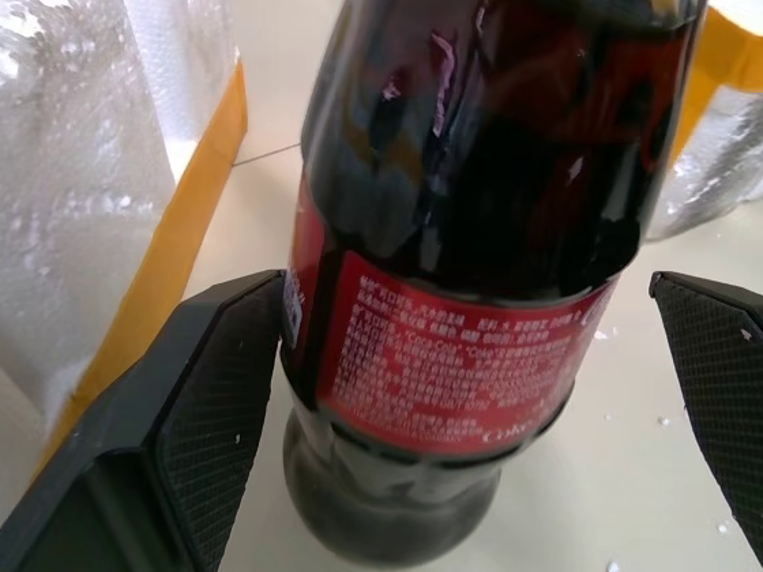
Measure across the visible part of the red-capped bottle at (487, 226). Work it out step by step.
Actual size ≈ 4.5 cm
Edges: (302, 181), (628, 261)
Size in pixels = √((628 - 302)² + (261 - 181)²) = 336 px
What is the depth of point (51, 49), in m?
0.105
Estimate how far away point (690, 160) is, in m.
0.200
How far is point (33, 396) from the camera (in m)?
0.108
